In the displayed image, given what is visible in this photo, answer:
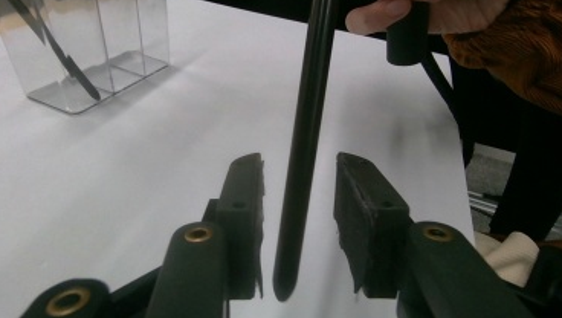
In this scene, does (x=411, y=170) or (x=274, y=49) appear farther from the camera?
(x=274, y=49)

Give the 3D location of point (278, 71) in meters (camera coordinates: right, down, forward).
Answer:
(-0.003, -0.100, 0.379)

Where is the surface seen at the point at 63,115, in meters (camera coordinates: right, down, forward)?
(-0.174, -0.035, 0.257)

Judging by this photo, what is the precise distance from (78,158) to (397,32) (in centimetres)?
22.5

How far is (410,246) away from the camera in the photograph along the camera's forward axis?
0.07 m

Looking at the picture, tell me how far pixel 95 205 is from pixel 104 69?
0.13m

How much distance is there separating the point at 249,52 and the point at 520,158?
1.142 ft

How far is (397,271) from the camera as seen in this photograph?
0.08m

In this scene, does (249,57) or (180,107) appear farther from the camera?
(249,57)

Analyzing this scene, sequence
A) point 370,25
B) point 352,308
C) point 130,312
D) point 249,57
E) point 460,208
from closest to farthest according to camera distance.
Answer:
point 130,312 < point 352,308 < point 370,25 < point 460,208 < point 249,57

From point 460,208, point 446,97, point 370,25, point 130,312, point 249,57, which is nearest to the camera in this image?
point 130,312

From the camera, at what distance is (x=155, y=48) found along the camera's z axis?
317mm

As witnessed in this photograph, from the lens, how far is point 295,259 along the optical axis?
9.0cm

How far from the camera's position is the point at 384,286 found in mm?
80

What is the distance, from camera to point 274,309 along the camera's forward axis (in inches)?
6.44

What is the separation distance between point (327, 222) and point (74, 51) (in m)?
0.22

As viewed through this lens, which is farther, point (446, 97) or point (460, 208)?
point (446, 97)

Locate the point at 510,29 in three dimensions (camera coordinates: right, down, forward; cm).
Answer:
(17.2, -9.7, 25.4)

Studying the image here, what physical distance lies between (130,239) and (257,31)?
1.217ft

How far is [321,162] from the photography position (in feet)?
0.86

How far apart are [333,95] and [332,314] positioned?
23.7 centimetres

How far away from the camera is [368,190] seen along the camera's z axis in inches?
3.28

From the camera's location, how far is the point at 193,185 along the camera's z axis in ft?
0.72
